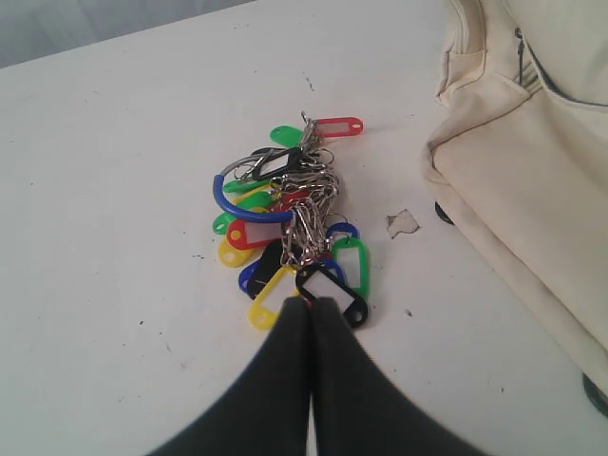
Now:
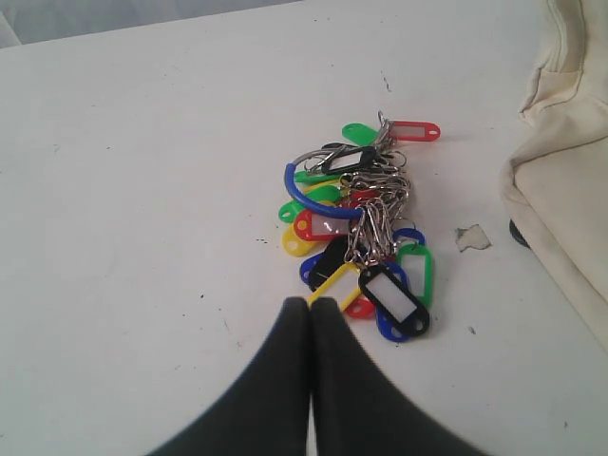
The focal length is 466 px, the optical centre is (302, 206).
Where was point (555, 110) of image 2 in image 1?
[466, 90]
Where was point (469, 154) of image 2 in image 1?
[393, 142]
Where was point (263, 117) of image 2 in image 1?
[190, 131]
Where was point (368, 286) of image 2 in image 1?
[305, 286]
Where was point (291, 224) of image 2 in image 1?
[225, 236]
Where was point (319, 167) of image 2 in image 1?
[249, 175]
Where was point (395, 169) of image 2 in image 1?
[323, 166]
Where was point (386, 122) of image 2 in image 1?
[309, 121]
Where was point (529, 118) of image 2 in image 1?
[444, 100]
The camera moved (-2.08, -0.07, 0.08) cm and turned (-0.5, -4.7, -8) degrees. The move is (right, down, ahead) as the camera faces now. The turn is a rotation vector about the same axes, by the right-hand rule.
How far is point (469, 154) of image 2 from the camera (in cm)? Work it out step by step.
In image 1: (393, 142)
Lens distortion: small
Without the rotation = (393, 142) rotated by (0.5, 4.7, 8) degrees = (442, 153)
Parallax in x = 442 − 469 = -27 px
Pixels from centre = 442 − 302 = 140 px
Depth = (focal length × move right − pixels from centre × move ahead) / parallax = (466 × (-2.08) − 140 × 0.08) / (-27) = (-969.28 − 11.2) / (-27) = -980.48 / (-27) = 36.3 cm
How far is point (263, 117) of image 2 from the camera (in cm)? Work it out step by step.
In image 1: (190, 131)
Lens distortion: small
Without the rotation = (190, 131) rotated by (0.5, 4.7, 8) degrees = (241, 116)
Parallax in x = 241 − 263 = -22 px
Pixels from centre = 241 − 302 = -61 px
Depth = (focal length × move right − pixels from centre × move ahead) / parallax = (466 × (-2.08) − (-61) × 0.08) / (-22) = (-969.28 − (-4.88)) / (-22) = -964.4 / (-22) = 43.8 cm
